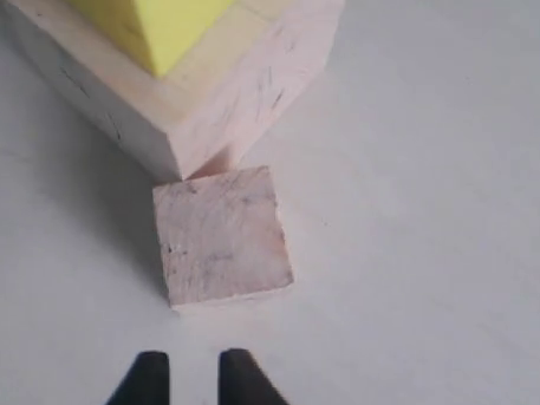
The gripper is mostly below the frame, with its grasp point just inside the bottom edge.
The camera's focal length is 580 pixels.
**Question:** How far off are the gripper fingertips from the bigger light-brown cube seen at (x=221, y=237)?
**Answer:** 6.7 cm, roughly.

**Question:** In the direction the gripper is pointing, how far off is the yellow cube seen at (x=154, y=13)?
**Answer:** Roughly 3.2 cm ahead of the tips.

